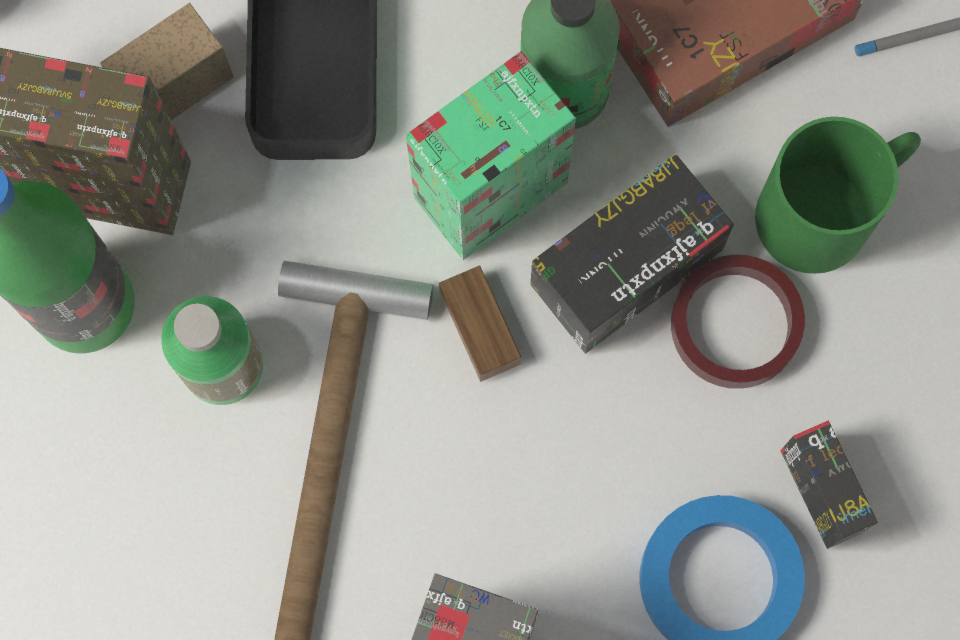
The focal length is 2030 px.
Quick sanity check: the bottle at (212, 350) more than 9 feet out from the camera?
no

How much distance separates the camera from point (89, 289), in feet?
4.5 feet

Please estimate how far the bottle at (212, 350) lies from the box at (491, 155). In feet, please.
0.8 feet

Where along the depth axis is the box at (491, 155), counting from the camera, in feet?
4.4 feet

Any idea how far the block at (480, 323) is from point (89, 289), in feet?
0.9 feet

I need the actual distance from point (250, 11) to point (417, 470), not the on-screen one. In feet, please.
1.2 feet

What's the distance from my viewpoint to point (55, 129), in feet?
4.3 feet

